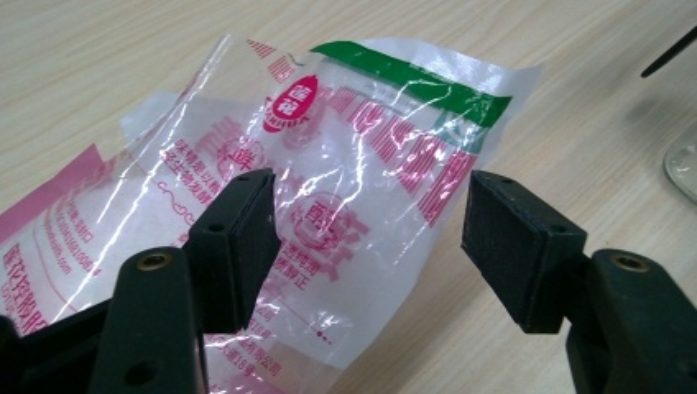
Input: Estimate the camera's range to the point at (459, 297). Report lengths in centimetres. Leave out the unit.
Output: 14.7
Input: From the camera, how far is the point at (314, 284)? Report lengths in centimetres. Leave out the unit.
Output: 11.6
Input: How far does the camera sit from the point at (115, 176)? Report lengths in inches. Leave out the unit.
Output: 4.9
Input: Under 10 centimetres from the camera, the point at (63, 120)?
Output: no
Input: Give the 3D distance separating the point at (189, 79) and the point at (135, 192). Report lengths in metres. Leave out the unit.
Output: 0.114
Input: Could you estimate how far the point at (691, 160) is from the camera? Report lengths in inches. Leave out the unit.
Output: 6.8
